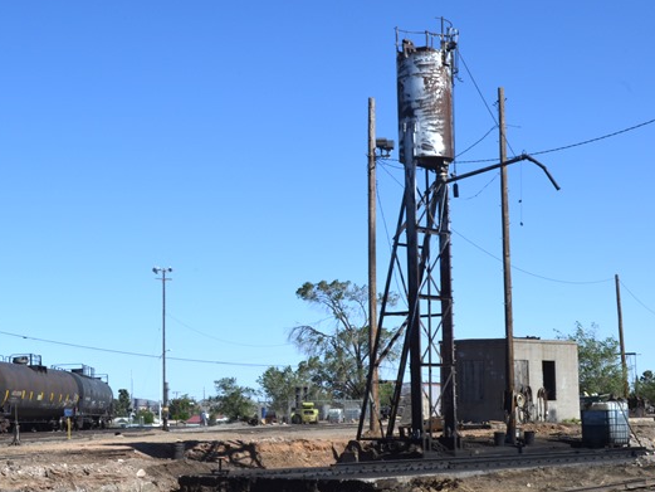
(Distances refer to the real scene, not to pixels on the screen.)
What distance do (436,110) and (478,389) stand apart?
2168cm

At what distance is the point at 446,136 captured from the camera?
28.3m

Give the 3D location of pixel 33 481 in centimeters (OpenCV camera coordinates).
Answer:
(-653, 522, 2392)

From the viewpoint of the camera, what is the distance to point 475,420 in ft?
154

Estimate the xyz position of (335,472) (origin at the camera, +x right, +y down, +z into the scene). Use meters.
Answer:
(0.16, 4.76, 22.82)

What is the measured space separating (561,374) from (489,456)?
2492 centimetres

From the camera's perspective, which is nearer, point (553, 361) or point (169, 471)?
point (169, 471)

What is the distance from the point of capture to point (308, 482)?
21525 mm

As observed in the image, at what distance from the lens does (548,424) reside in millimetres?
44876

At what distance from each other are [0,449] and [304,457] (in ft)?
30.0

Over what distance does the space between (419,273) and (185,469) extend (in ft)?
25.9

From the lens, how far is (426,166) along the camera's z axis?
28.4m

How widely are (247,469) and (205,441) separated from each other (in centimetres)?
1089

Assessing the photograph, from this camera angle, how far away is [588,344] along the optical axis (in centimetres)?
7886

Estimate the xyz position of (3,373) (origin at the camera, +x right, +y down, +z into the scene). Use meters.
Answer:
(-15.06, 5.89, 50.02)

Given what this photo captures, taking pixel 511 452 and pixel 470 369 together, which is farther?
pixel 470 369

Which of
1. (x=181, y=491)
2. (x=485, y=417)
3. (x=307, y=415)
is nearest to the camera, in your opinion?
(x=181, y=491)

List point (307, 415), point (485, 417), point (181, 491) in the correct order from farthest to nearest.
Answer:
1. point (307, 415)
2. point (485, 417)
3. point (181, 491)

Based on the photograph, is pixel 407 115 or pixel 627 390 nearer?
pixel 407 115

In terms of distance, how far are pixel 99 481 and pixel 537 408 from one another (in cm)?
2736

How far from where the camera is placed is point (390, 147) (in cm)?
3007

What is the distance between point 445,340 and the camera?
2825cm

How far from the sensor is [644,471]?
26110 millimetres
